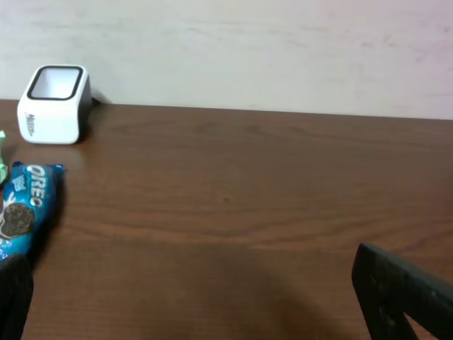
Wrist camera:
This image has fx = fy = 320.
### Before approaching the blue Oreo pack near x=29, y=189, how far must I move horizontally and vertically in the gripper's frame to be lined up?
Left 6.1 inches / down 3.3 inches.

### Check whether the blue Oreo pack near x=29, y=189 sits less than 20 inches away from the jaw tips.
Yep.

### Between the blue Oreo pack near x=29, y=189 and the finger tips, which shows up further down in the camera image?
The finger tips.

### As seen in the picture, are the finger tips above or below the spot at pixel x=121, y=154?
Below.

